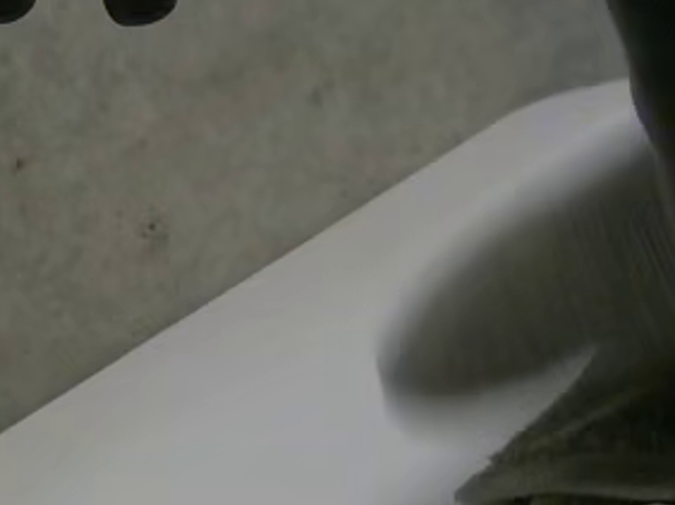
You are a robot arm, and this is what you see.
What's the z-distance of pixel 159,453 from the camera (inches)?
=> 19.3 inches
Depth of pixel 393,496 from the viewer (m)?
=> 0.358 meters
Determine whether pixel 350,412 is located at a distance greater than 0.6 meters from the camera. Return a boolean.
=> false
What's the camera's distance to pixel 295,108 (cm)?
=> 83.2 centimeters
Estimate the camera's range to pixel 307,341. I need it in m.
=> 0.569 meters
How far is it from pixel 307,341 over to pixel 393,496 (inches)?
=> 8.6 inches
